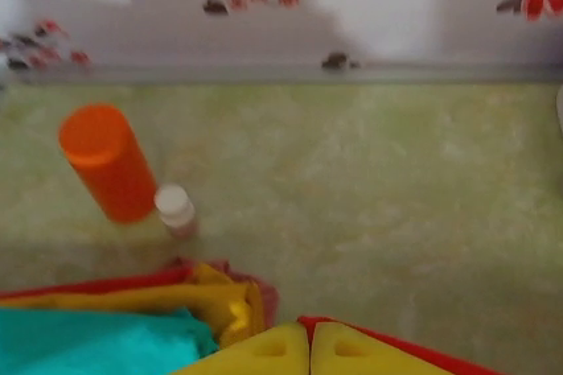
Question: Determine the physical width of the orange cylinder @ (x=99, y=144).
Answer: I'd put it at 4.7 centimeters.

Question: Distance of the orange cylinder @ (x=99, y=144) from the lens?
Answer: Roughly 37.6 centimeters.

